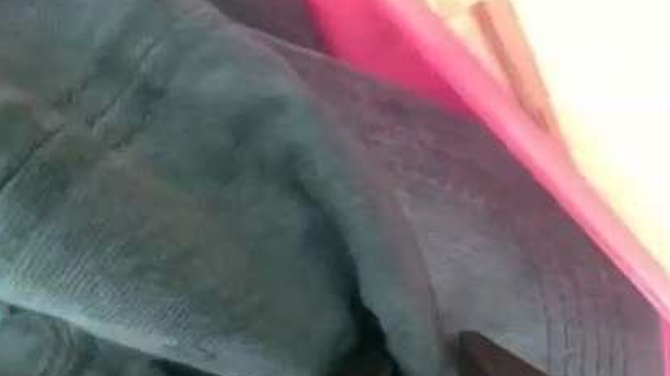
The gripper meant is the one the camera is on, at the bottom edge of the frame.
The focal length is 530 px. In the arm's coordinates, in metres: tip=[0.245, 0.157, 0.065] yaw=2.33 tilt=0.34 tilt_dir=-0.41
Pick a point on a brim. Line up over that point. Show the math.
Brim: at (556, 293)
Going straight down, the gripper lands at: (429, 359)
Offset right in the picture ≈ 0.024 m
Offset up in the picture ≈ -0.004 m
Picture right, in the arm's axes = (cos(yaw), sin(yaw)) = (cos(2.33), sin(2.33)) = (-0.688, 0.725)
Picture up, in the arm's axes = (-sin(yaw), cos(yaw)) = (-0.725, -0.688)
Move = offset right × picture right + offset up × picture up = 0.024 × (-0.688, 0.725) + (-0.004) × (-0.725, -0.688) = (-0.014, 0.020) m
Goal = tip + move = (0.245, 0.157) + (-0.014, 0.020) = (0.231, 0.177) m
Length of the move = √((-0.014)² + 0.020²) = 0.024 m
Lined up already (within 0.02 m)? 0.024 ≥ 0.02, so no
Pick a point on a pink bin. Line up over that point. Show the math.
Pink bin: at (393, 33)
Going straight down, the gripper lands at: (429, 359)
Offset right in the picture ≈ -0.030 m
Offset up in the picture ≈ 0.057 m
Picture right, in the arm's axes = (cos(yaw), sin(yaw)) = (cos(2.33), sin(2.33)) = (-0.688, 0.725)
Picture up, in the arm's axes = (-sin(yaw), cos(yaw)) = (-0.725, -0.688)
Move = offset right × picture right + offset up × picture up = -0.030 × (-0.688, 0.725) + 0.057 × (-0.725, -0.688) = (-0.021, -0.061) m
Goal = tip + move = (0.245, 0.157) + (-0.021, -0.061) = (0.224, 0.096) m
Length of the move = √((-0.021)² + (-0.061)²) = 0.065 m
Lined up already (within 0.02 m)? 0.065 ≥ 0.02, so no
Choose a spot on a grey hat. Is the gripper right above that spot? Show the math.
Grey hat: at (129, 180)
Going straight down, the gripper lands at: (429, 359)
Offset right in the picture ≈ -0.051 m
Offset up in the picture ≈ 0.040 m
Picture right, in the arm's axes = (cos(yaw), sin(yaw)) = (cos(2.33), sin(2.33)) = (-0.688, 0.725)
Picture up, in the arm's axes = (-sin(yaw), cos(yaw)) = (-0.725, -0.688)
Move = offset right × picture right + offset up × picture up = -0.051 × (-0.688, 0.725) + 0.040 × (-0.725, -0.688) = (0.006, -0.064) m
Goal = tip + move = (0.245, 0.157) + (0.006, -0.064) = (0.251, 0.093) m
Length of the move = √(0.006² + (-0.064)²) = 0.064 m
Lined up (within 0.02 m)? 0.064 ≥ 0.02, so no
